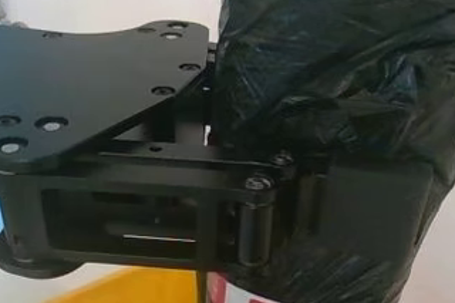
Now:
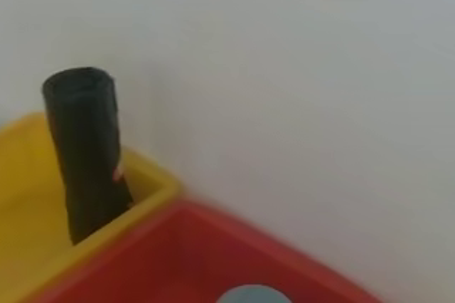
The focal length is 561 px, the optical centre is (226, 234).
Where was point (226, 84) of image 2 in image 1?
hidden
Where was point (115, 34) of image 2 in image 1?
hidden
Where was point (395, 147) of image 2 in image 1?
out of view
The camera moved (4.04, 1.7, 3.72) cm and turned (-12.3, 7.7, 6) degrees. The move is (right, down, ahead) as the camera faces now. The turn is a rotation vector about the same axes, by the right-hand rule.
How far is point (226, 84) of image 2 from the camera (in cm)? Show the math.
Match in image 1: hidden, so can't triangulate
Estimated depth ≈ 36.8 cm
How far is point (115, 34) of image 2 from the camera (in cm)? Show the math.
Match in image 1: hidden, so can't triangulate
Estimated depth ≈ 41.8 cm
